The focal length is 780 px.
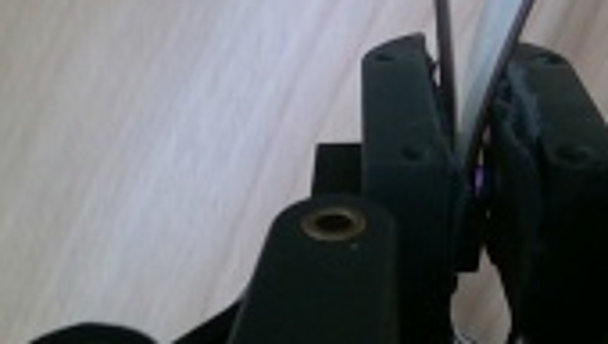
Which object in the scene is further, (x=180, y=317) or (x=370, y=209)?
(x=180, y=317)

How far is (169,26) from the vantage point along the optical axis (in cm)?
16.7

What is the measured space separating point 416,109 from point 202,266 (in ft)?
0.310

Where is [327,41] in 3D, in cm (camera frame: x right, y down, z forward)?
(0.5, -2.7, 16.0)

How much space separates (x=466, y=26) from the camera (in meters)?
0.153

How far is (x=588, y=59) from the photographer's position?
5.88 inches

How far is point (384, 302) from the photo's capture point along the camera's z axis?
0.065 metres

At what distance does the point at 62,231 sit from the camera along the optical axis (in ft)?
0.597

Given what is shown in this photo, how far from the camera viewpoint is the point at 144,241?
17.8cm

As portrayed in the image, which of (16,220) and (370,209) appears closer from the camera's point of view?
(370,209)

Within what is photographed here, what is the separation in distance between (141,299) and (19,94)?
0.053 m

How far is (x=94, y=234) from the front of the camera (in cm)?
18.0

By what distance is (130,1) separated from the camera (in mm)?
168

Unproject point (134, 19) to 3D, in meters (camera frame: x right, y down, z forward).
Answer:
(-0.036, -0.033, 0.169)

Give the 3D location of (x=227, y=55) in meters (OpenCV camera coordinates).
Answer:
(-0.016, -0.025, 0.166)

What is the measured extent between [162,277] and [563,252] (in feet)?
0.377

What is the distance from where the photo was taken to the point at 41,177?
181 mm

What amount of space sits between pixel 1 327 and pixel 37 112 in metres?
0.051

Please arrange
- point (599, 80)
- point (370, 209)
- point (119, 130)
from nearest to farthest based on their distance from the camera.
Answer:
point (370, 209), point (599, 80), point (119, 130)

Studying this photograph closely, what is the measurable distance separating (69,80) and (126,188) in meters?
0.027

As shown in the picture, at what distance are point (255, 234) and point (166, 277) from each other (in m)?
0.023

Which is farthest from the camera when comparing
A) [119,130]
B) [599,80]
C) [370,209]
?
[119,130]
